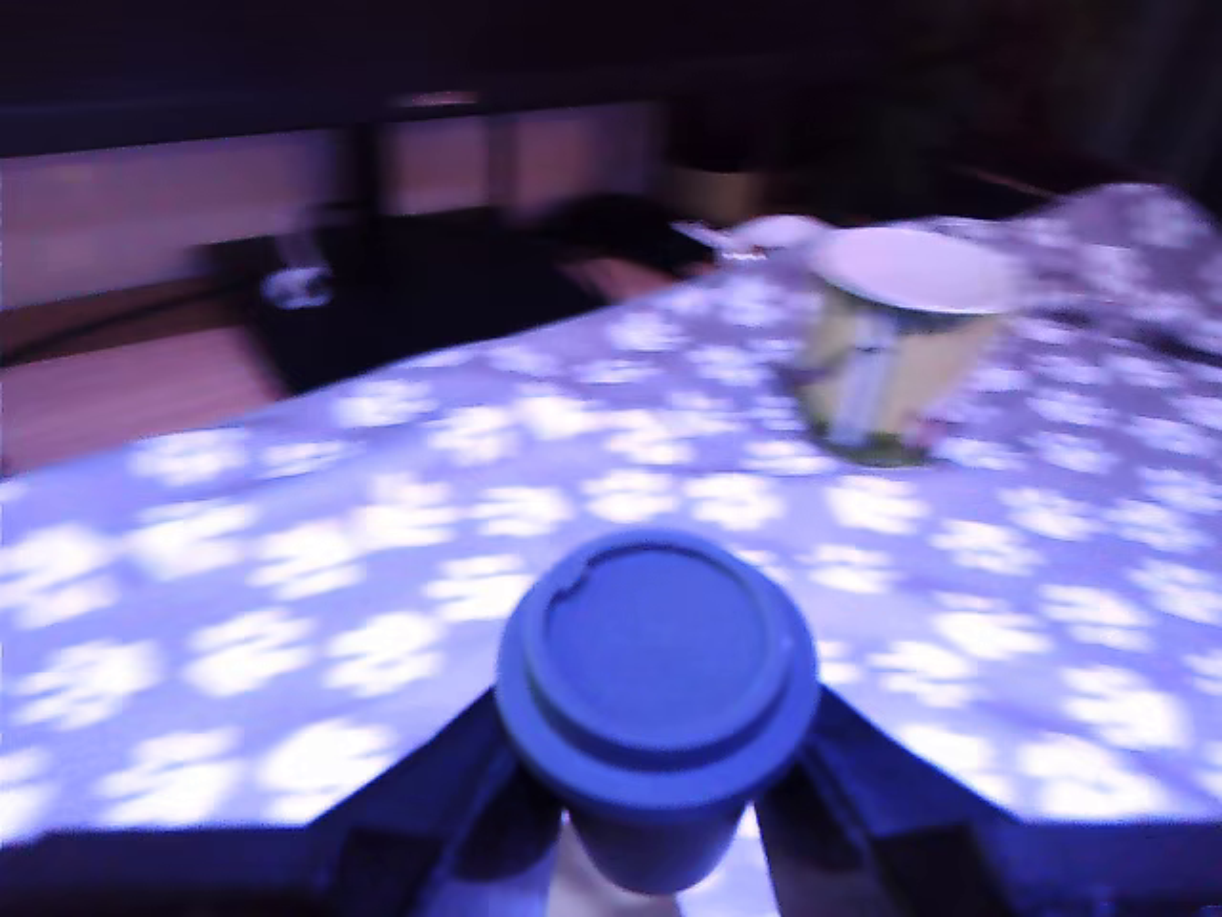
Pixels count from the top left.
the cup at <659, 686> camera range ... 9 centimetres
the cup at <659, 686> measured width ... 3 centimetres
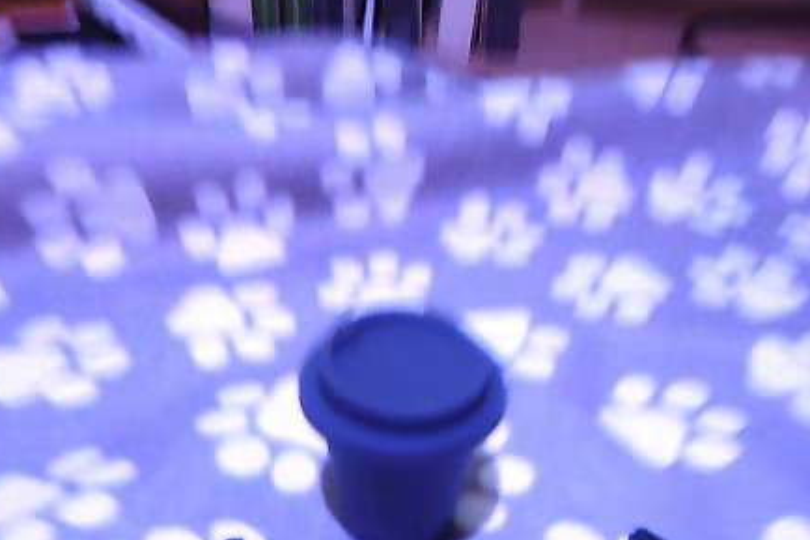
the cup at <400, 393> camera range ... 14 centimetres
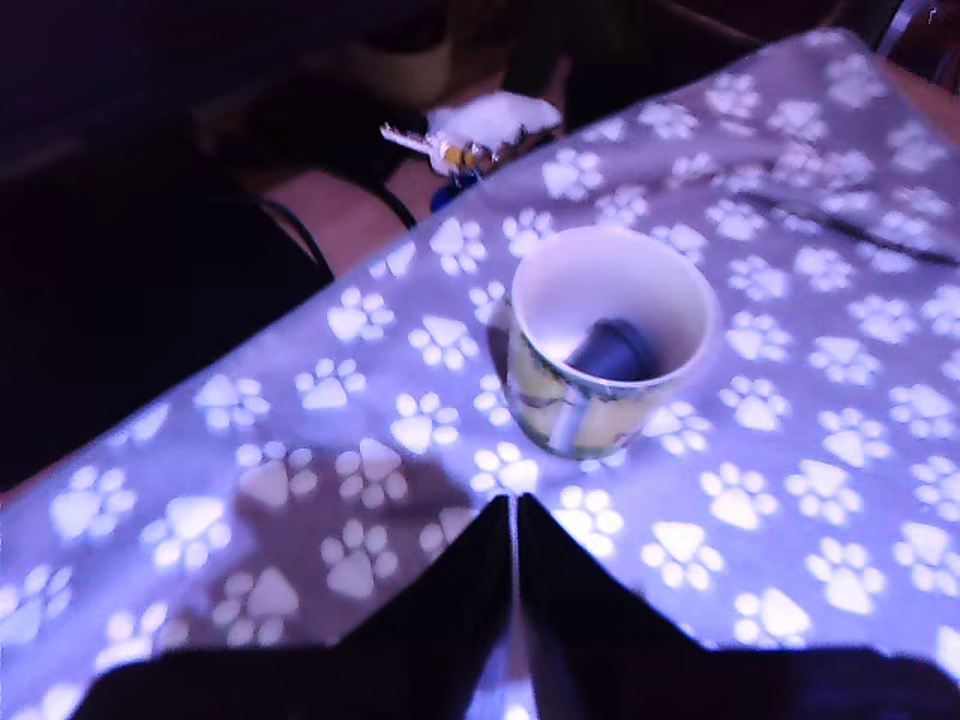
the cup at <594, 288> camera range ... 32 centimetres
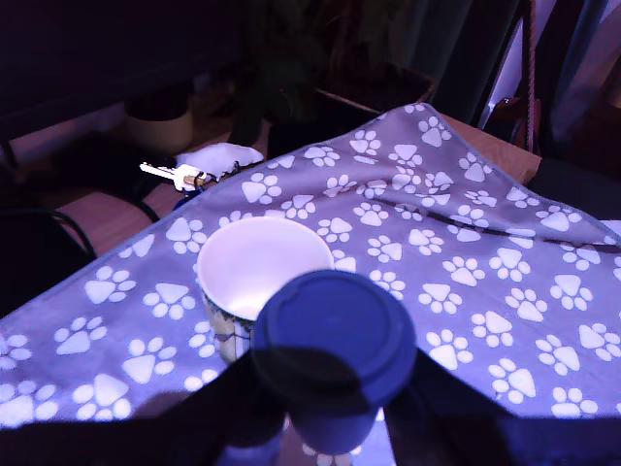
the cup at <333, 351> camera range ... 9 centimetres
